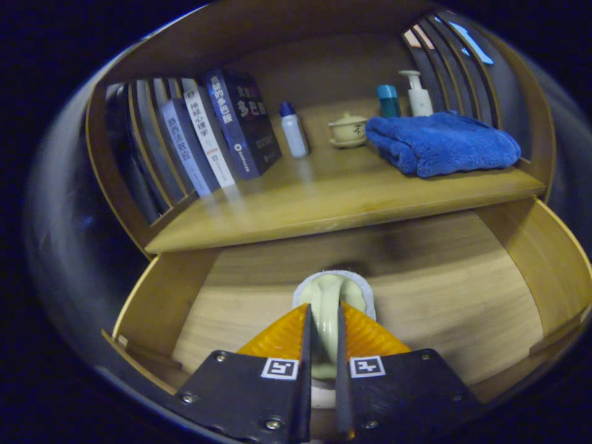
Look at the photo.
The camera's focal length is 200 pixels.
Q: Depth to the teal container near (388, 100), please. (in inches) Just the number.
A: 11.5
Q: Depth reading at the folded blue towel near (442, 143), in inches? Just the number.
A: 6.3
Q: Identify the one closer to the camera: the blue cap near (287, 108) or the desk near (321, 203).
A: desk
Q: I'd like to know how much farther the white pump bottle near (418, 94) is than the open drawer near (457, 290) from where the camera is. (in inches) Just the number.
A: 3.6
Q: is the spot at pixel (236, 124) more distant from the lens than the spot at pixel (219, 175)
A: No
